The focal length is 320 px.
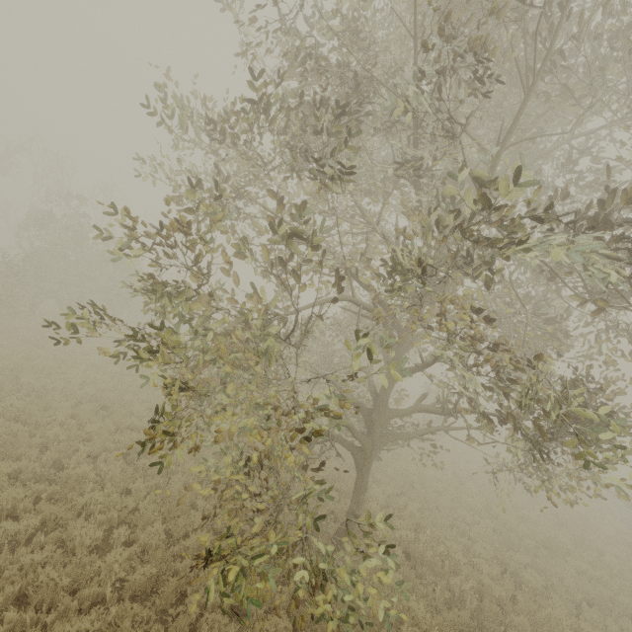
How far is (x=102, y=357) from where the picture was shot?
16.2 m

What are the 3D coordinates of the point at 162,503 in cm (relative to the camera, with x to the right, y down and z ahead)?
(-418, 509, 859)

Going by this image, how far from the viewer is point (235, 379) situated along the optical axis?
17.3 feet

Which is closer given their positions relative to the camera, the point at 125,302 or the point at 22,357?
the point at 22,357

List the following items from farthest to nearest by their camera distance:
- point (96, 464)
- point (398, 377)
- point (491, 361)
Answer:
1. point (96, 464)
2. point (491, 361)
3. point (398, 377)

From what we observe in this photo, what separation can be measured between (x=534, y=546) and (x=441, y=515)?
443cm

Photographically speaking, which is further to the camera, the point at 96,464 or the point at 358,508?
the point at 96,464

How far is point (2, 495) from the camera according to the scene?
689cm

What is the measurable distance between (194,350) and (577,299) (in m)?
5.82

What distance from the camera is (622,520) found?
702 inches

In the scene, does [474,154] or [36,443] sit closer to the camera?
[474,154]

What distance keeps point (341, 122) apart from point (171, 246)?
11.1 ft

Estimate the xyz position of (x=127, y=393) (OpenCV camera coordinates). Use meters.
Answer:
(-8.08, 3.33, 13.57)

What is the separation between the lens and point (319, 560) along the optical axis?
481cm

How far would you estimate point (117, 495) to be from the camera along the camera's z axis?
834 cm

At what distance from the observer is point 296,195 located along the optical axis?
710cm

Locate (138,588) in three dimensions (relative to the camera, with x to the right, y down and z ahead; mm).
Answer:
(-3512, 5391, 6262)

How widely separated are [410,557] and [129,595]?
25.8 feet

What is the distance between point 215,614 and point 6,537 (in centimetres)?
454

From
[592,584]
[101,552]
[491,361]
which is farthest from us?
[592,584]

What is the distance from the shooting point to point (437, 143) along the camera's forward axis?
6660 mm

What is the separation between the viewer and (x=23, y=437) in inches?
343

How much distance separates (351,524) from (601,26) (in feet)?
41.3
